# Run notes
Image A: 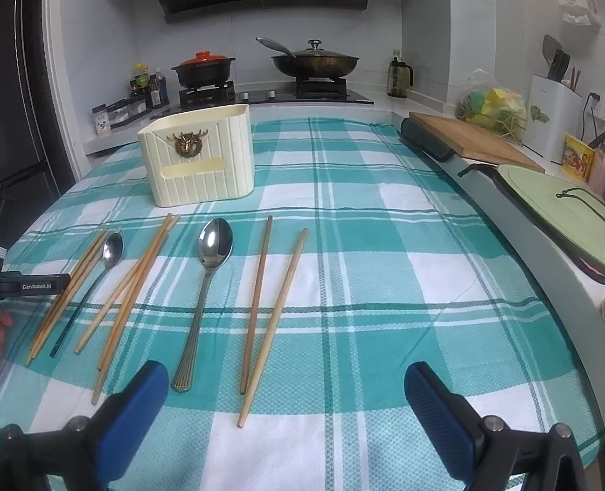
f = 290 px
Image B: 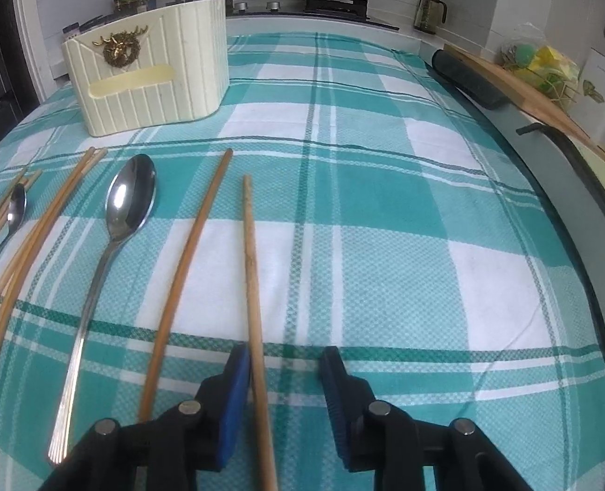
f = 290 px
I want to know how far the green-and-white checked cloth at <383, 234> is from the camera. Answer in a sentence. It's 6.7 inches away.
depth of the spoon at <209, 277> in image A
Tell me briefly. Depth: 10.9 inches.
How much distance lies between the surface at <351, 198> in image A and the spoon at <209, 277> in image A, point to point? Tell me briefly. ~9.2 inches
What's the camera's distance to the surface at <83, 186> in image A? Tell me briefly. Approximately 21.2 inches.
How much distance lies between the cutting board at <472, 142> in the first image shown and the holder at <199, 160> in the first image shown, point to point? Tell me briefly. Roughly 18.8 inches.
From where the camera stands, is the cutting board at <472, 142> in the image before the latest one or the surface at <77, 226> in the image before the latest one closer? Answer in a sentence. The surface at <77, 226> in the image before the latest one is nearer the lens.
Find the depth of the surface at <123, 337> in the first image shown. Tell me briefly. 8.3 inches, roughly.
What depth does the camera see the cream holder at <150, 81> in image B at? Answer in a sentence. The cream holder at <150, 81> in image B sits about 8.2 inches away.
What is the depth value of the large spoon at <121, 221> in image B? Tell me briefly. About 6.0 inches.
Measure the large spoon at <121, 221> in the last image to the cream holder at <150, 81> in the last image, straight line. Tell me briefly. Close to 6.1 inches.
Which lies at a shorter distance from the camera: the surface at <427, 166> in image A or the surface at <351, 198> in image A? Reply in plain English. The surface at <351, 198> in image A, by the look of it.
